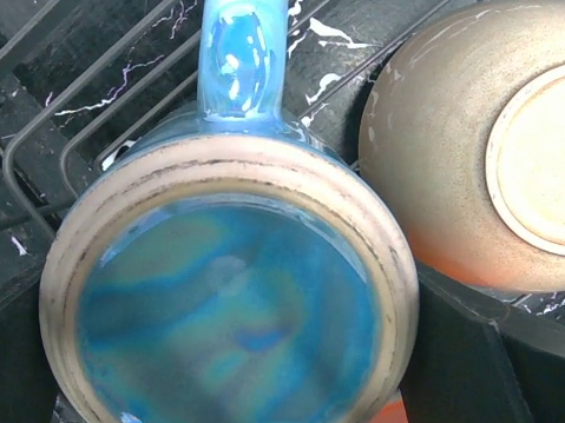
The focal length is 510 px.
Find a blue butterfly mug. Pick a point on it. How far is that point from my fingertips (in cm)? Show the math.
Where the fingertips would meet: at (231, 260), depth ≈ 14.9 cm
Blue butterfly mug: at (228, 296), depth ≈ 10.5 cm
Forward = object depth − fingertip depth = 10.5 − 14.9 = -4.4 cm
Right of the fingertips ≈ 0.0 cm
Down from the fingertips ≈ 0.2 cm
Distance = √(forward² + right² + down²) = √((-4.4)² + 0.0² + 0.2²) = 4.4 cm
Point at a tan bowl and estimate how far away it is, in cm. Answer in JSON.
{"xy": [533, 136], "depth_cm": 14.7}
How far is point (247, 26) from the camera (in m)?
0.112
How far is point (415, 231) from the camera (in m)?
0.175
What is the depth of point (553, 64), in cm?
14.6
